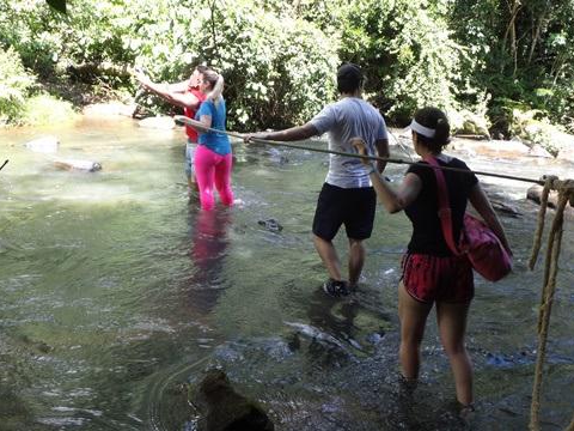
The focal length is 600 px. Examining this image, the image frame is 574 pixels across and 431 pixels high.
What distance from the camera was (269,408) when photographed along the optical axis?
3531 millimetres

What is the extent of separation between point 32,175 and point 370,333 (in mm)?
7434

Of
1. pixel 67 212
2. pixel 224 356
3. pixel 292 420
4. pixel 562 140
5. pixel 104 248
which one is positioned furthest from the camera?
pixel 562 140

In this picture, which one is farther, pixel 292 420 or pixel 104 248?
pixel 104 248

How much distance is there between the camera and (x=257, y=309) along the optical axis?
4949 millimetres

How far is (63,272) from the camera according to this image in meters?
5.63

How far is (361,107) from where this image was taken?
15.6 ft

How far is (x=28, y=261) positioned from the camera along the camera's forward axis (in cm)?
590

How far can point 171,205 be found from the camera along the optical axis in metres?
8.42

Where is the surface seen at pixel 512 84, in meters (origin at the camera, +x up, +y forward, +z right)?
(4.43, 20.20, 7.62)

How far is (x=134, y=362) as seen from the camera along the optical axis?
4.00 m

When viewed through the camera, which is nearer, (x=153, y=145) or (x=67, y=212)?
(x=67, y=212)

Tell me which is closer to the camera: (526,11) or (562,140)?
(562,140)

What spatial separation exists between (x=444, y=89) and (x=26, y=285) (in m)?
15.2

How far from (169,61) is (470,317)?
12.5 metres

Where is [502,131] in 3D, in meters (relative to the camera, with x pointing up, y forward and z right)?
(2.70, 19.14, 6.91)

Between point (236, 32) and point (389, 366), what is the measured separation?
470 inches

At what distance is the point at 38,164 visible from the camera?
10.8 metres

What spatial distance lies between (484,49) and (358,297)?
16.8 meters

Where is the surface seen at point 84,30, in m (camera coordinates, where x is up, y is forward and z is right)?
(5.89, 19.41, -6.46)

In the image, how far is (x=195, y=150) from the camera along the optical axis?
720cm

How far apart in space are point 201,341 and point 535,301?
3125mm

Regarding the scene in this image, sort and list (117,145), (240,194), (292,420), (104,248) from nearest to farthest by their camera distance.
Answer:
(292,420) < (104,248) < (240,194) < (117,145)
